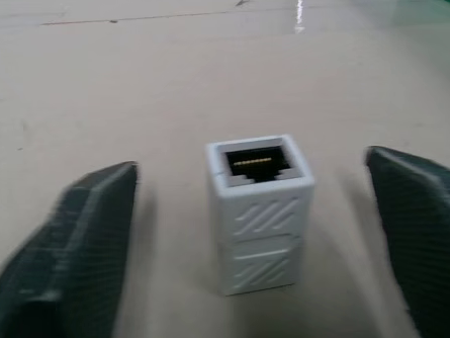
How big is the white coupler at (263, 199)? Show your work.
Actual span ≈ 3.4 cm
Edges: (257, 138), (272, 287)
Apparent span = √((272 - 257)² + (287 - 138)²) = 150 px
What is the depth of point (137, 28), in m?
0.209
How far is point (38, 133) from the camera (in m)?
0.135
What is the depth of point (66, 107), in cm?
14.6
